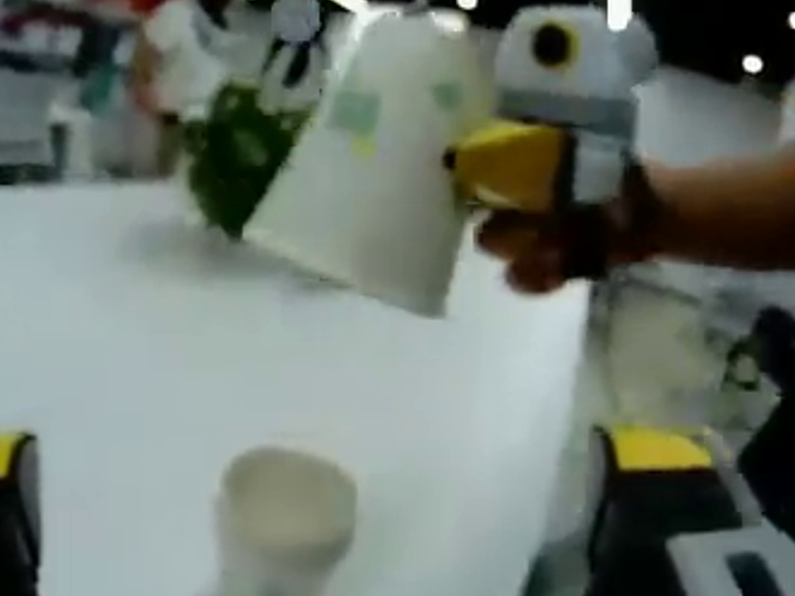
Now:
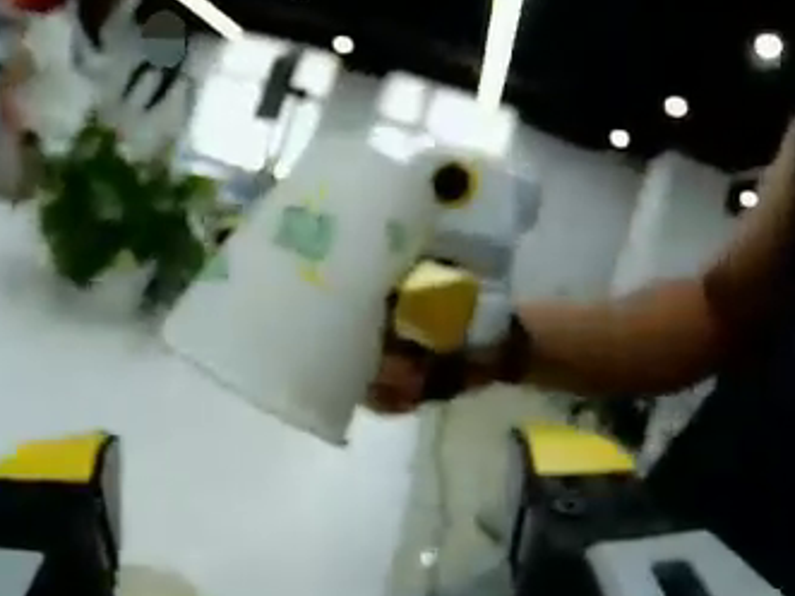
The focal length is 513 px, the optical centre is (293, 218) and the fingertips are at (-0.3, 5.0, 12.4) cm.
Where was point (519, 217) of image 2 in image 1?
[628, 65]
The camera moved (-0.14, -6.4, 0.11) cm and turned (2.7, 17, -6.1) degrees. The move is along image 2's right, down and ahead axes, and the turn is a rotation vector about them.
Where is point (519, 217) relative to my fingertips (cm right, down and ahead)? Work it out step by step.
In image 1: (628, 65)
Lens distortion: too large to triangulate
Estimated depth ≈ 26.5 cm
Right of the camera ≈ 12.5 cm
Down from the camera ≈ -0.1 cm
From the fingertips = (right, down, depth) − fingertips = (12.5, -0.1, 26.5) − (-0.3, 5.0, 12.4) = (12.8, -5.1, 14.1) cm
Would the fingertips close on that exact spot? no
